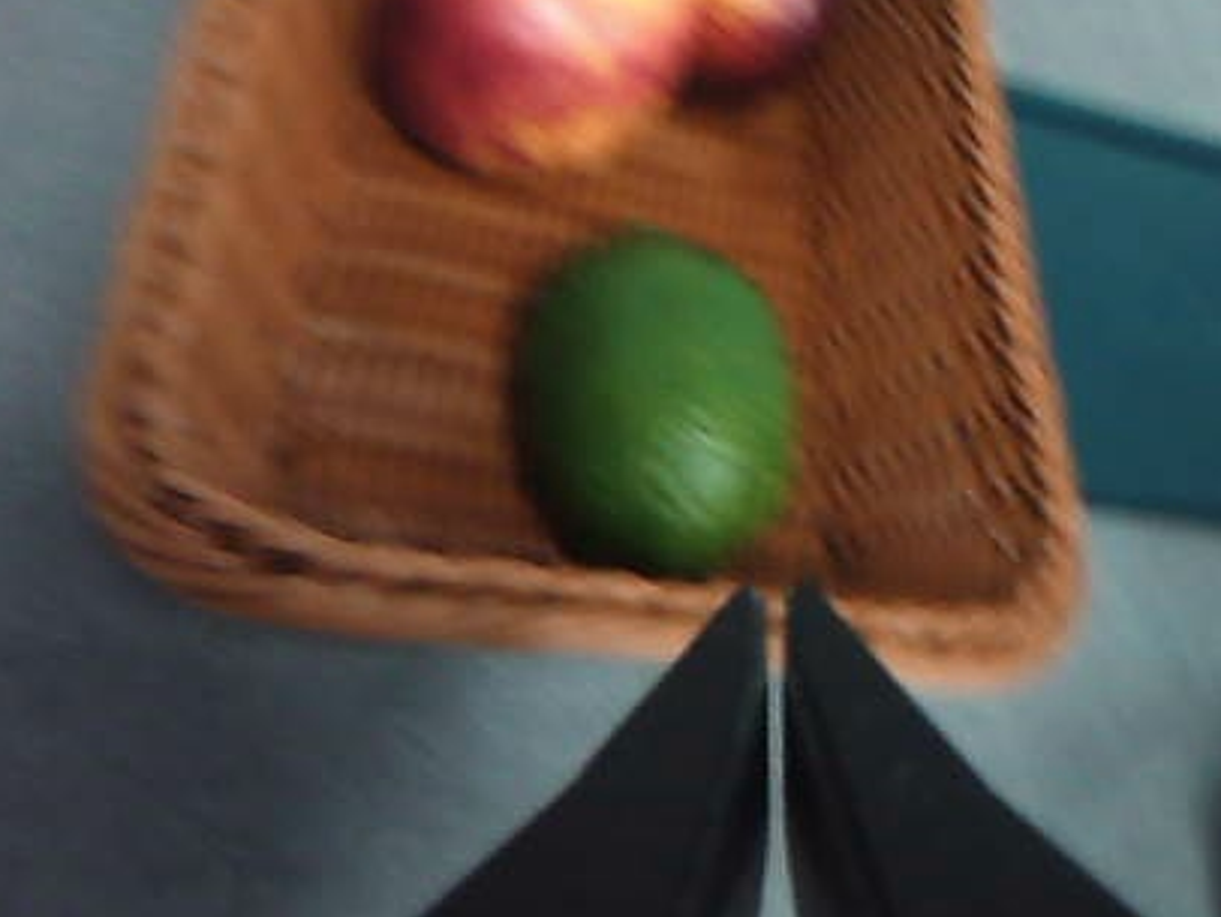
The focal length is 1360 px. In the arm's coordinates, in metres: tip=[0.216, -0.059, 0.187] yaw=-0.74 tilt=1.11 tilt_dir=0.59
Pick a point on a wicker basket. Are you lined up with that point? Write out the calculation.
Wicker basket: pixel (296, 410)
Going straight down, the gripper lands: below the image
Error right in the image ≈ -0.041 m
Error up in the image ≈ 0.112 m
Image right, in the arm's axes = (cos(yaw), sin(yaw)) = (cos(-0.74), sin(-0.74)) = (0.738, -0.674)
Image up, in the arm's axes = (-sin(yaw), cos(yaw)) = (0.674, 0.738)
Move = error right * image right + error up * image up = -0.041 * (0.738, -0.674) + 0.112 * (0.674, 0.738) = (0.045, 0.110) m
Goal = tip + move = (0.216, -0.059) + (0.045, 0.110) = (0.261, 0.051) m
Distance to move = sqrt(0.045^2 + 0.110^2) = 0.119 m
Lined up (within 0.02 m)? 0.119 >= 0.02, so no
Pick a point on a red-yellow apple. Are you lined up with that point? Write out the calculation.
Red-yellow apple: pixel (536, 40)
Going straight down, the gripper lands: below the image
Error right in the image ≈ -0.015 m
Error up in the image ≈ 0.175 m
Image right, in the arm's axes = (cos(yaw), sin(yaw)) = (cos(-0.74), sin(-0.74)) = (0.738, -0.674)
Image up, in the arm's axes = (-sin(yaw), cos(yaw)) = (0.674, 0.738)
Move = error right * image right + error up * image up = -0.015 * (0.738, -0.674) + 0.175 * (0.674, 0.738) = (0.107, 0.139) m
Goal = tip + move = (0.216, -0.059) + (0.107, 0.139) = (0.323, 0.080) m
Distance to move = sqrt(0.107^2 + 0.139^2) = 0.175 m
Lined up (within 0.02 m)? 0.175 >= 0.02, so no
